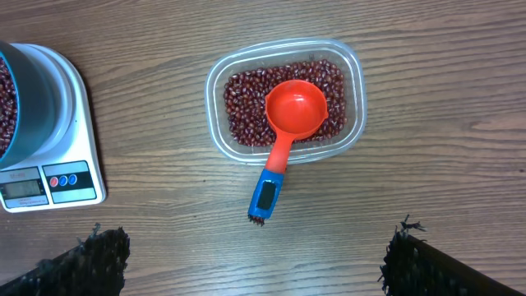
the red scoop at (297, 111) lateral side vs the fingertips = right
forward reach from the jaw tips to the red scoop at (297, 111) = 7.9 inches
